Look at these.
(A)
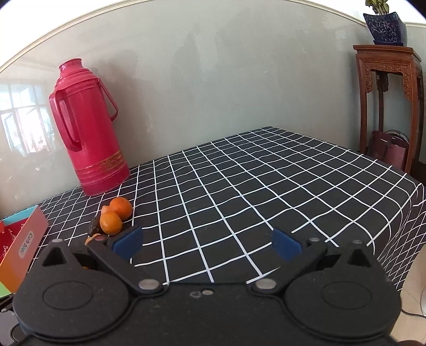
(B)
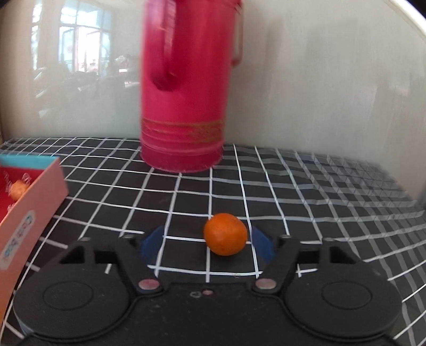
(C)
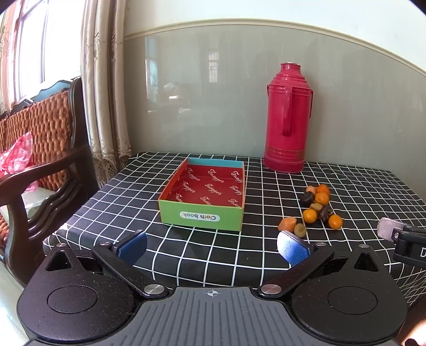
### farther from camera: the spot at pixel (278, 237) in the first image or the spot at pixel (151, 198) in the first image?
the spot at pixel (151, 198) in the first image

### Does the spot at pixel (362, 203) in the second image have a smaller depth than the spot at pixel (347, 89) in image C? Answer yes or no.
yes

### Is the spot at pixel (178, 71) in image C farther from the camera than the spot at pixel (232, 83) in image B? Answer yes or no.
yes

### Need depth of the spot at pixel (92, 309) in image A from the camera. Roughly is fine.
39 millimetres

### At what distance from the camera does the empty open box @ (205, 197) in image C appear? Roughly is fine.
486 millimetres

